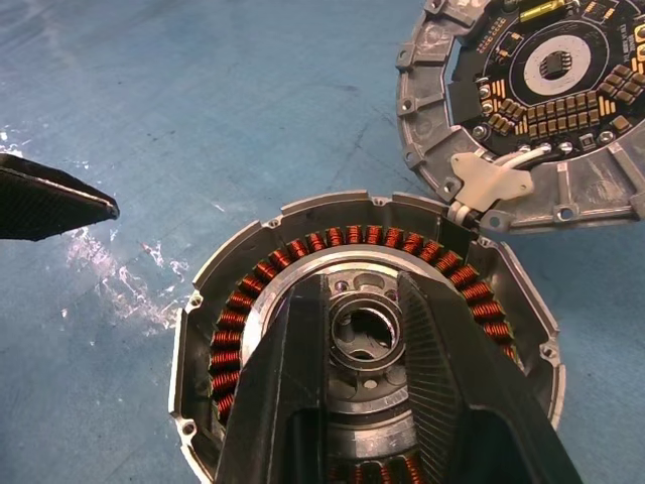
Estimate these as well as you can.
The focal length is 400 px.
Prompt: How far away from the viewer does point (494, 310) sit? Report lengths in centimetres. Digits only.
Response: 10.6

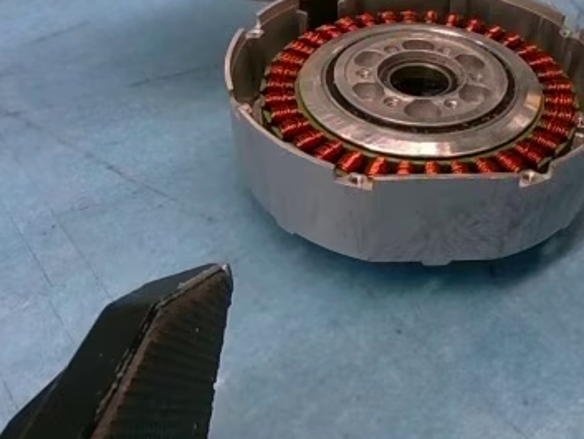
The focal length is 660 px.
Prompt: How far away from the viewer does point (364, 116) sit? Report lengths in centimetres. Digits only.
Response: 14.4

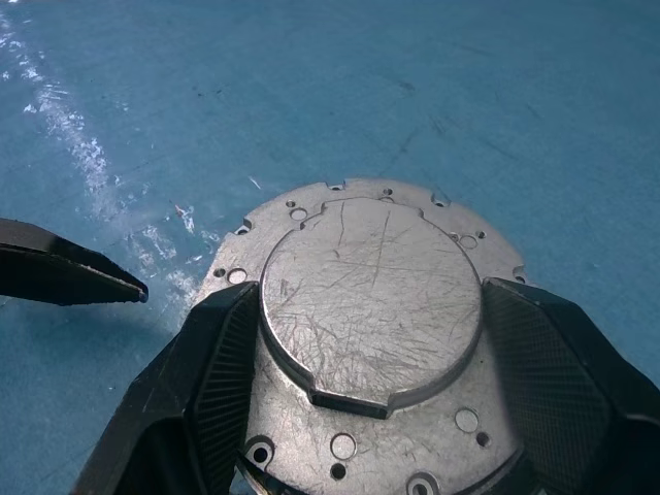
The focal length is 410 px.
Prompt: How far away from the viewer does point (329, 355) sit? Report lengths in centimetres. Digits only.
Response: 9.0

